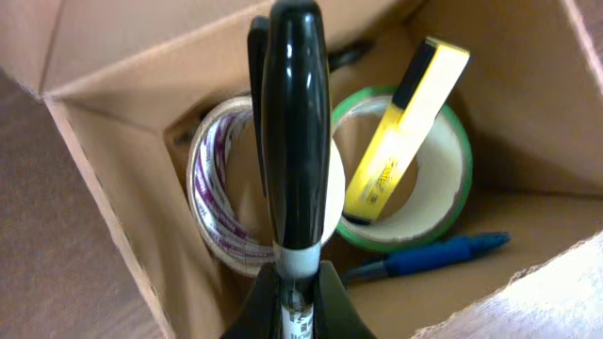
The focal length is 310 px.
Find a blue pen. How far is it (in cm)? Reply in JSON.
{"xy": [443, 254], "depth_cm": 14.4}
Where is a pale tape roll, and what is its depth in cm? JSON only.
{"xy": [212, 221], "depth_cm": 17.6}
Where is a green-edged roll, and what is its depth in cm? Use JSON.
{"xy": [455, 179], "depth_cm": 17.1}
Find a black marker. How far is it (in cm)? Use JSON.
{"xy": [294, 141], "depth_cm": 5.4}
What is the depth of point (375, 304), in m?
0.141
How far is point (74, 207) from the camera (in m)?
0.191
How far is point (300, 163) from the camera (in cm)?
5.6
